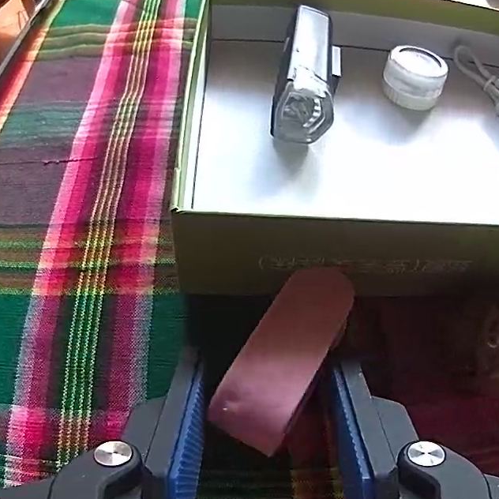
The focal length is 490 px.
Query: Between the open box at (466, 264) and the image centre, which has the smaller pixel x-coordinate, the centre or the object?
A: the centre
B: the object
Result: A
Query: Turning the image 90 degrees clockwise, in which half would the open box at (466, 264) land, top or bottom?
A: top
B: bottom
Result: B
